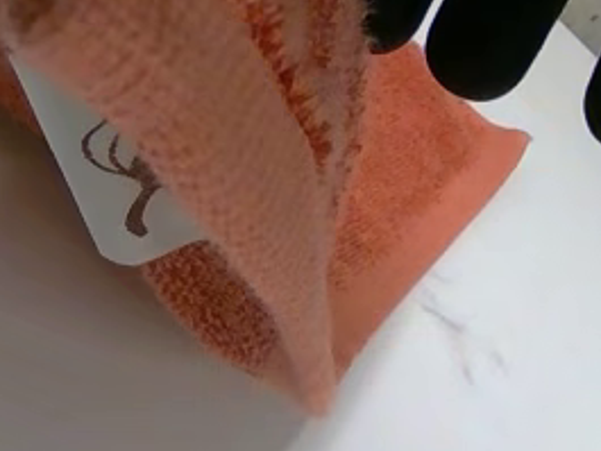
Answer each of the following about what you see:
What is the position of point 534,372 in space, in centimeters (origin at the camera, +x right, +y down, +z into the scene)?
(8.0, 5.0, 31.0)

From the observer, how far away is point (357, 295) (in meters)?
0.272

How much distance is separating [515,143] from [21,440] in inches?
10.62

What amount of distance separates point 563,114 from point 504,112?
71mm

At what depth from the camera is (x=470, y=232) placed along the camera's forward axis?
342 mm

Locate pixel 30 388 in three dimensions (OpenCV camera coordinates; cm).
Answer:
(-5.5, 3.3, 19.2)

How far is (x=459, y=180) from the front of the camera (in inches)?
13.50

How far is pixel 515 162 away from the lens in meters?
0.386

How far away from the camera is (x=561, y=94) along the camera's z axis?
51.3cm

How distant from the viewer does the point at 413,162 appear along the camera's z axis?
1.078 feet

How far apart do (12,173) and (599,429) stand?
214mm

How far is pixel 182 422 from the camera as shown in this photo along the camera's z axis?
8.26 inches

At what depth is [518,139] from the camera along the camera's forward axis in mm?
398

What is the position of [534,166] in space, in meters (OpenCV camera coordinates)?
(0.111, -0.028, 0.418)

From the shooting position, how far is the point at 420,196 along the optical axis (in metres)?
0.321
